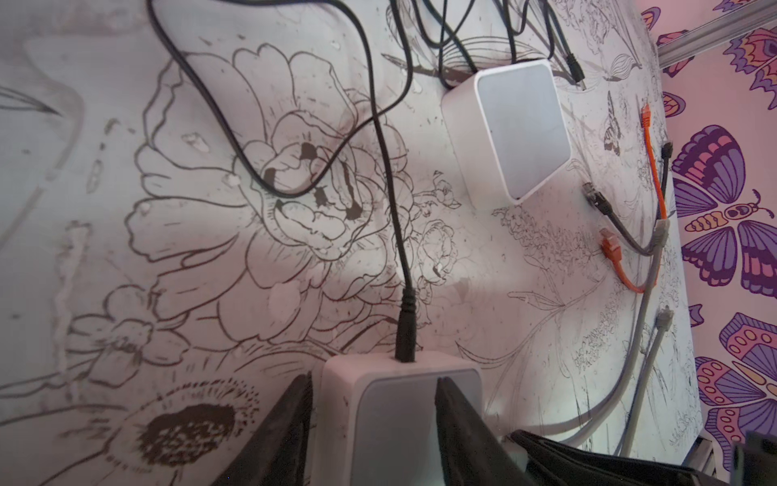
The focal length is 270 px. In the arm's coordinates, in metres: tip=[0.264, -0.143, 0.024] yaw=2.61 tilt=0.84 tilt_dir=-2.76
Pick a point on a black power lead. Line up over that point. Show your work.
Black power lead: at (406, 322)
Where the gripper would land: (370, 395)
Offset right in the image ≈ 0.021 m
Offset up in the image ≈ 0.020 m
Image right, in the arm's axes = (cos(yaw), sin(yaw)) = (cos(2.61), sin(2.61)) = (-0.862, 0.507)
Image up, in the arm's axes = (-sin(yaw), cos(yaw)) = (-0.507, -0.862)
Move = offset right · image right + offset up · image up = 0.021 · (-0.862, 0.507) + 0.020 · (-0.507, -0.862) = (-0.028, -0.007) m
Goal = tip + move = (0.264, -0.143) + (-0.028, -0.007) = (0.236, -0.150) m
Distance to move = √((-0.028)² + (-0.007)²) = 0.029 m
Lined up before moving (within 0.02 m)? 0.029 ≥ 0.02, so no
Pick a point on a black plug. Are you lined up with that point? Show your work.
Black plug: at (576, 69)
Where the gripper would land: (370, 395)
Offset right in the image ≈ 0.249 m
Offset up in the image ≈ 0.232 m
Image right, in the arm's axes = (cos(yaw), sin(yaw)) = (cos(2.61), sin(2.61)) = (-0.862, 0.507)
Image up, in the arm's axes = (-sin(yaw), cos(yaw)) = (-0.507, -0.862)
Move = offset right · image right + offset up · image up = 0.249 · (-0.862, 0.507) + 0.232 · (-0.507, -0.862) = (-0.332, -0.074) m
Goal = tip + move = (0.264, -0.143) + (-0.332, -0.074) = (-0.068, -0.217) m
Distance to move = √((-0.332)² + (-0.074)²) = 0.340 m
Lined up (within 0.02 m)? 0.340 ≥ 0.02, so no
